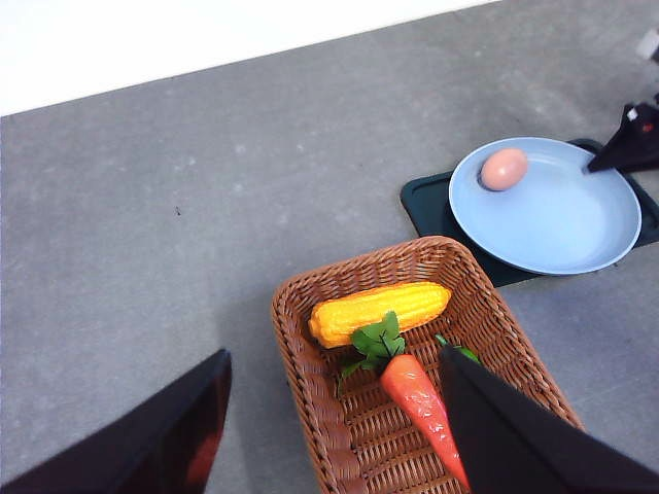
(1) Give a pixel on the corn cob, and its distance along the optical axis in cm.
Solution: <378, 312>, 42 cm
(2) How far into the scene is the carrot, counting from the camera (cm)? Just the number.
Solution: 39
